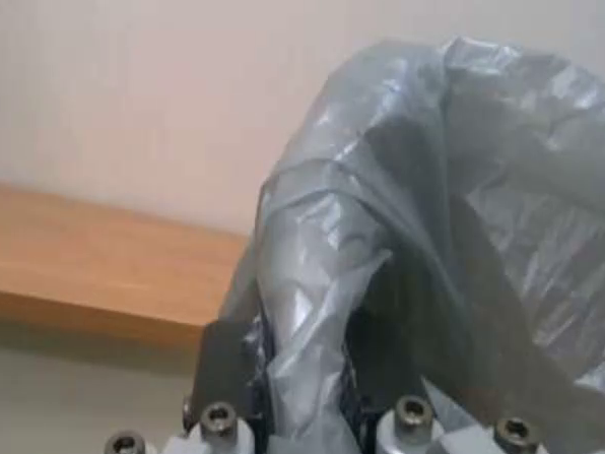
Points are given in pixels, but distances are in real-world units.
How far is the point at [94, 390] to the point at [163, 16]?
~0.393 m.
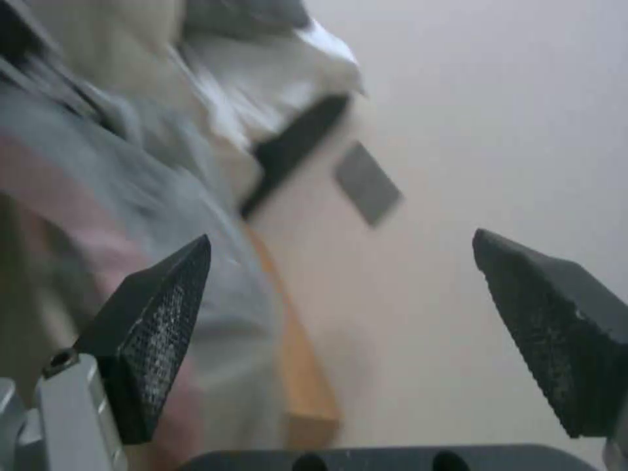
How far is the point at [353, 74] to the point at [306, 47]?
~0.090 m.
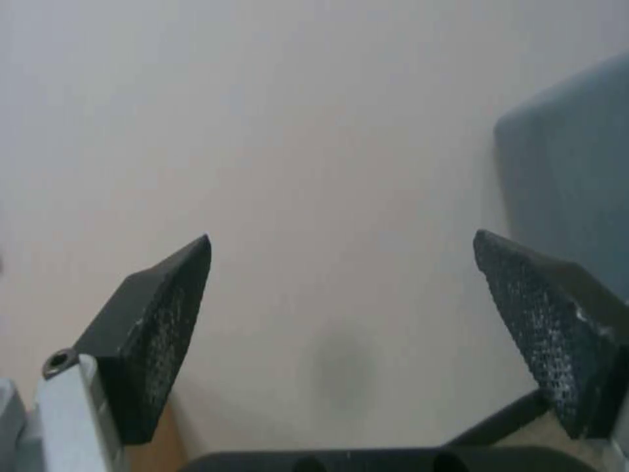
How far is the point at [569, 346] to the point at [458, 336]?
~0.332 m.
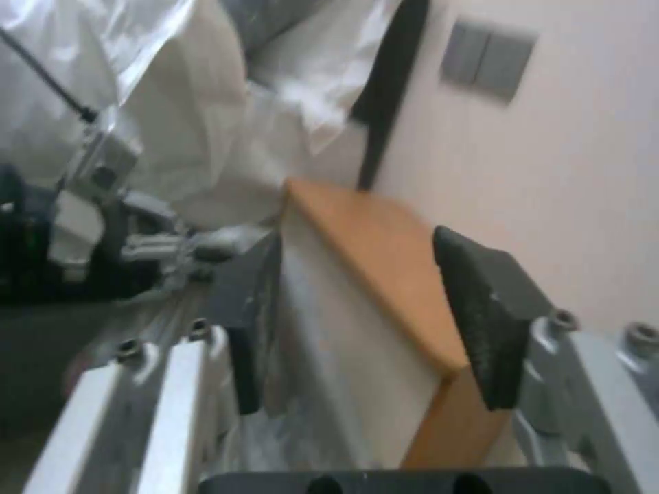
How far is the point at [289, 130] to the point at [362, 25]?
~0.168 m.
